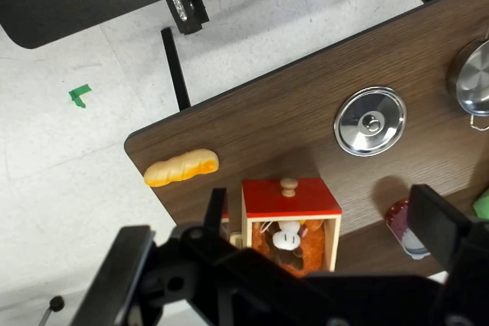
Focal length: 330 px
Moving the metal lid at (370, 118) horizontally to reach the yellow bread-shaped toy: right or left?
A) left B) right
A
is a 4 centimetres opening between the fingers wide enough for the metal lid?
A) No B) Yes
A
From this view, does the yellow bread-shaped toy appear narrower than 5 centimetres?
A) No B) Yes
B
